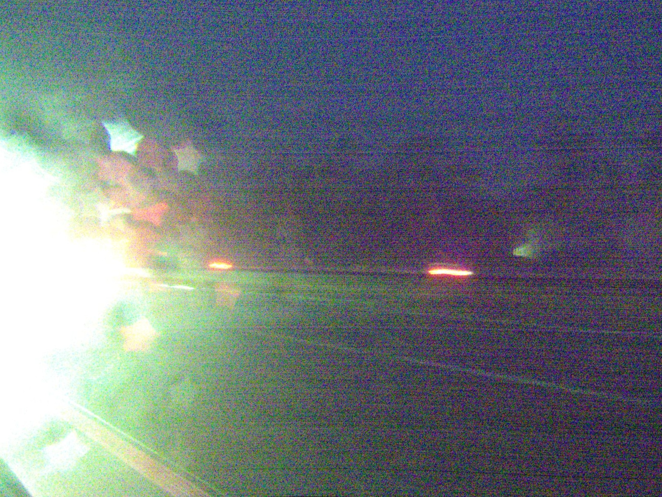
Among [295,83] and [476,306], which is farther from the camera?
[476,306]

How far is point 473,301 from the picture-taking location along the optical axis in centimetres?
995

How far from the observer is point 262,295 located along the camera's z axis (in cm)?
1427

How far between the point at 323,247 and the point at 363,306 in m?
51.8

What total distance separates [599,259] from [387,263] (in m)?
21.9

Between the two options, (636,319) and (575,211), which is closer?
(636,319)

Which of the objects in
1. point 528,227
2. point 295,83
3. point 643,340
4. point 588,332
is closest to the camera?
point 295,83

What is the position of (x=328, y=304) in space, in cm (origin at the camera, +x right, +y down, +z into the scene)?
(-9, 160, 1224)

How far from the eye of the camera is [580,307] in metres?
8.70

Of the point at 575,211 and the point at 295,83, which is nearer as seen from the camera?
the point at 295,83

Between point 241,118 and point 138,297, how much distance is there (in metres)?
14.4

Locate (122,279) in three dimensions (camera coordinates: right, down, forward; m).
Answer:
(-11.14, 1.61, 21.52)

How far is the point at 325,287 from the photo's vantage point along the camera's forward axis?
1292 centimetres

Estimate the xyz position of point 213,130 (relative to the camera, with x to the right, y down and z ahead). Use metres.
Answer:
(-0.45, -0.44, 1.55)

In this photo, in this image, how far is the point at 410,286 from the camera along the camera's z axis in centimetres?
1113

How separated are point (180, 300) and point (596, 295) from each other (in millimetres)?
11547

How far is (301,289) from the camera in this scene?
44.1 ft

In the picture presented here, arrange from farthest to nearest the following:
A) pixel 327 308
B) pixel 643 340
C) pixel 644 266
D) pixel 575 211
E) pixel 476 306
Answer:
pixel 575 211 > pixel 644 266 > pixel 327 308 > pixel 476 306 > pixel 643 340

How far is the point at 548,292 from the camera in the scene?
9132 millimetres

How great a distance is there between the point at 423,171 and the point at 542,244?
55.0 feet

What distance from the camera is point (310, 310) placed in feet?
35.7

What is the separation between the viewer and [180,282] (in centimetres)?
1796

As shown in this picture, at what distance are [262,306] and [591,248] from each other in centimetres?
3666
